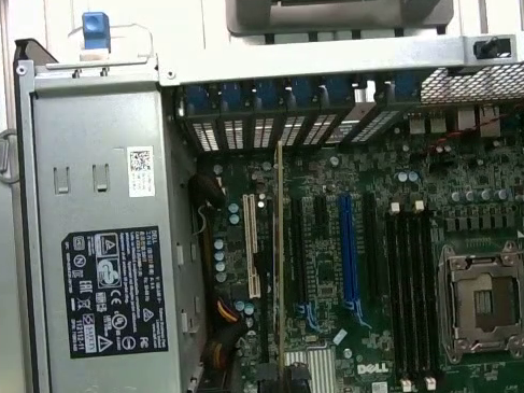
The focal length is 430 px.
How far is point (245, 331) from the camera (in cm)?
31.1
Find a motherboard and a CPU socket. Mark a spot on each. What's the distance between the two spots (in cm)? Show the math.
Motherboard: at (427, 302), depth ≈ 36.2 cm
CPU socket: at (483, 298), depth ≈ 36.2 cm
Difference in the image plane ≈ 4.9 cm
Depth difference = 36.2 − 36.2 = 0.0 cm
Distance = √(difference in the image plane² + depth difference²) = √(4.9² + 0.0²) = 4.9 cm
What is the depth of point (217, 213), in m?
0.362
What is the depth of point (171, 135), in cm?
24.3
